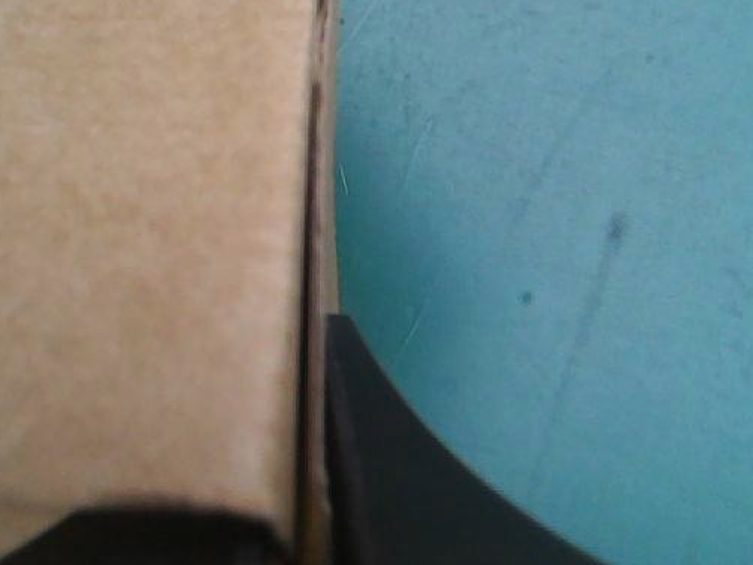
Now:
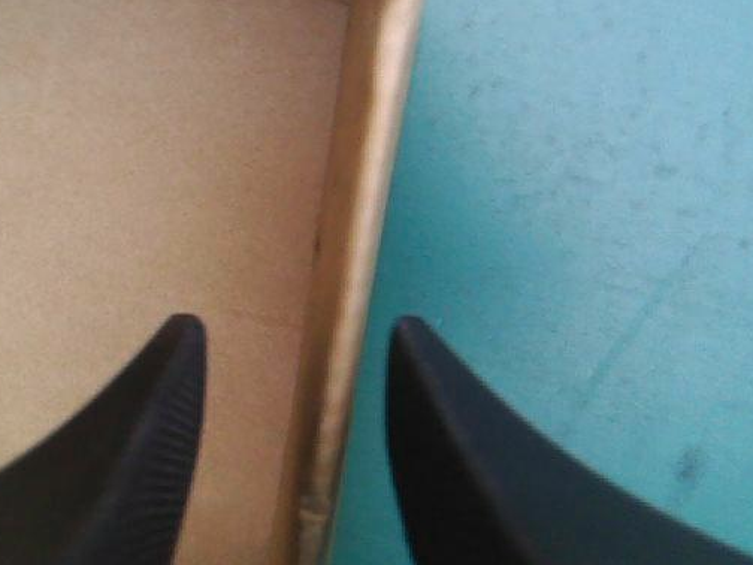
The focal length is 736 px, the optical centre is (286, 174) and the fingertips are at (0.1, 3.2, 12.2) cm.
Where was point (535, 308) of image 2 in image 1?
[499, 111]
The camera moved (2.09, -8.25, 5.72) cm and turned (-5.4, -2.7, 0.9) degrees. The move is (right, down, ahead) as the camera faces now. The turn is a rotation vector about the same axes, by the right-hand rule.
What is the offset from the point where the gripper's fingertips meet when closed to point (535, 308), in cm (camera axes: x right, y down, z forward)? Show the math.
Same point in image 1: (499, 111)
Lens distortion: small
Corrected for the turn = (499, 111) rotated by (5.4, 2.7, -0.9) degrees = (539, 35)
Disparity in y = 35 - 308 = -273 px
Pixels from centre = 35 - 174 = -139 px
Depth = (focal length × move down - pixels from centre × move ahead) / disparity = (736 × (-8.25) - (-139) × 5.72) / (-273) = (-6072 - (-795.08)) / (-273) = -5276.92 / (-273) = 19.3 cm
Right of the camera = (x - centre x) × depth / focal length = (535 - 286) × 19.3 / 736 = 6.5 cm
Down from the camera = (y - centre y) × depth / focal length = (308 - 174) × 19.3 / 736 = 3.5 cm
Offset = (right, down, depth) - fingertips = (6.5, 3.5, 19.3) - (0.1, 3.2, 12.2) = (6.4, 0.3, 7.1) cm
Between the fingers? no
